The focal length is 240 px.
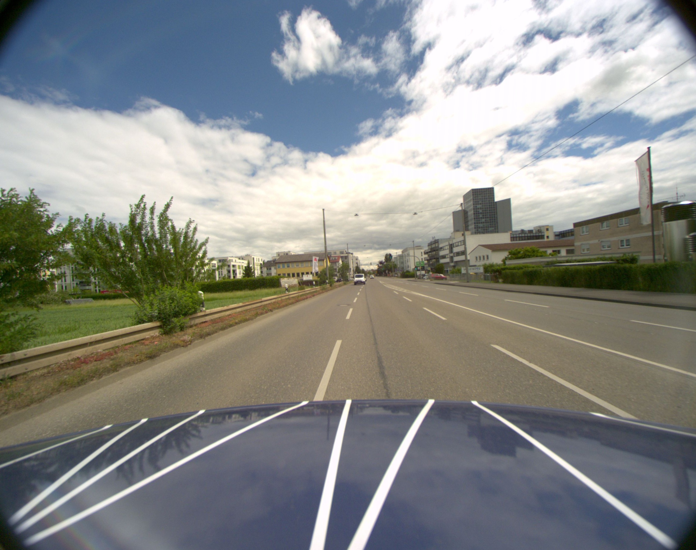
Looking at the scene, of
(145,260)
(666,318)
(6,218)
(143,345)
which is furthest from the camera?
(666,318)

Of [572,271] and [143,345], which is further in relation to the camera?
[572,271]

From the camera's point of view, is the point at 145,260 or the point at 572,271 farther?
the point at 572,271

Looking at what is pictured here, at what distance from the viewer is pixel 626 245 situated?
33.4 metres

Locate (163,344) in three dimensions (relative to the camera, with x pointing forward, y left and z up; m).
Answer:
(5.47, 4.15, -1.48)

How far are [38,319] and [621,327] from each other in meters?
12.9

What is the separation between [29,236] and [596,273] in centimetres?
2295

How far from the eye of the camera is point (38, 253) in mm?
3519

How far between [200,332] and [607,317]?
12840 mm

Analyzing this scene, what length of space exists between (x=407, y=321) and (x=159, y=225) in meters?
7.94

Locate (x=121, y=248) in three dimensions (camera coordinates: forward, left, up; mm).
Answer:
(5781, 5388, 699)

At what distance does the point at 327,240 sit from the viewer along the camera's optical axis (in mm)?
32097

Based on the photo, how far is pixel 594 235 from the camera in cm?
3710

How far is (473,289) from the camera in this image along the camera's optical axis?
23.0 meters

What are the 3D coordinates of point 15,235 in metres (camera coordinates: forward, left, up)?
(3.20, 4.37, 0.55)

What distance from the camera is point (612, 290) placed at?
47.0ft

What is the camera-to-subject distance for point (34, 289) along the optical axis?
3912 mm

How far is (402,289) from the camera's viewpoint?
25743 millimetres

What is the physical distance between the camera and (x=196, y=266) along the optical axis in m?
7.11

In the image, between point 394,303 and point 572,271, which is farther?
point 572,271

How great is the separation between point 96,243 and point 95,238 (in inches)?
10.7

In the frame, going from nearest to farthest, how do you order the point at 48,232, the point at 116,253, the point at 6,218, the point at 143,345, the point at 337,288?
the point at 6,218 < the point at 48,232 < the point at 143,345 < the point at 116,253 < the point at 337,288

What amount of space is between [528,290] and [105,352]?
21627mm
